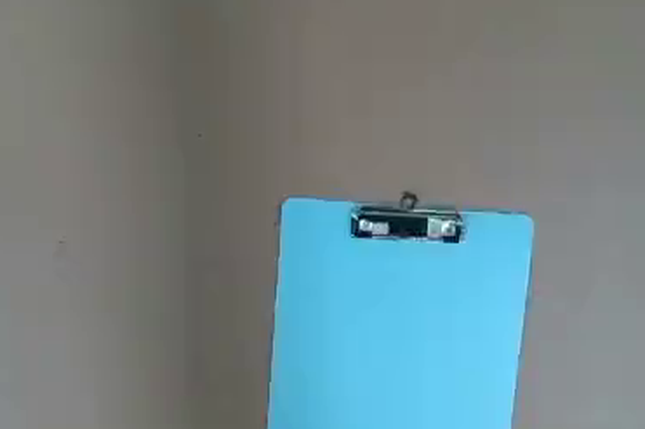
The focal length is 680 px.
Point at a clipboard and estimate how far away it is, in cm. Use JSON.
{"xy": [402, 297], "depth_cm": 60.1}
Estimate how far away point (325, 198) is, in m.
0.59
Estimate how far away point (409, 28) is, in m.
0.57
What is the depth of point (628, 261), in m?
0.59
